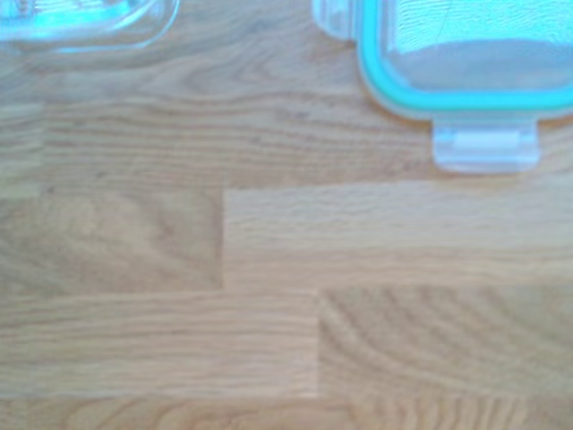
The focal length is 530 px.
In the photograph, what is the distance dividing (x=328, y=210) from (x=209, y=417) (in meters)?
0.119

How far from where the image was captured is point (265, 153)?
28.1 centimetres

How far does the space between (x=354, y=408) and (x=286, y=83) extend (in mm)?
169

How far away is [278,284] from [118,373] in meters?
0.093

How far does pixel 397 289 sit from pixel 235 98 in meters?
0.130

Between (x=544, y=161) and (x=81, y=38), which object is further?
(x=81, y=38)

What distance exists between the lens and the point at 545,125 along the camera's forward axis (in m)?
0.269

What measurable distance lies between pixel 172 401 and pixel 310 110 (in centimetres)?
16.5

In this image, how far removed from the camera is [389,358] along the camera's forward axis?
26.5cm

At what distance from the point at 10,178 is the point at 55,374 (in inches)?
4.20

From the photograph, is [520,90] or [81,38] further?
[81,38]

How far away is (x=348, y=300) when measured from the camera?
10.61 inches

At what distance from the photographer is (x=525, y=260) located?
0.867 feet

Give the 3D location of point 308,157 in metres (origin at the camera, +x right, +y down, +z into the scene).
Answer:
(0.007, -0.032, 0.279)

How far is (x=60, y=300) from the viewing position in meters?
0.283

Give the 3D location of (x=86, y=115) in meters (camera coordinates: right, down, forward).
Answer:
(-0.112, -0.056, 0.292)

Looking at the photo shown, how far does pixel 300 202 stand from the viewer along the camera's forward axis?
0.908 feet

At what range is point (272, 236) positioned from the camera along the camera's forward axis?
276mm

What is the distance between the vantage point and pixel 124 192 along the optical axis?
286 millimetres

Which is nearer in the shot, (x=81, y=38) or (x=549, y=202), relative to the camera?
(x=549, y=202)

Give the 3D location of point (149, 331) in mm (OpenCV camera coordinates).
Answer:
(-75, 58, 277)
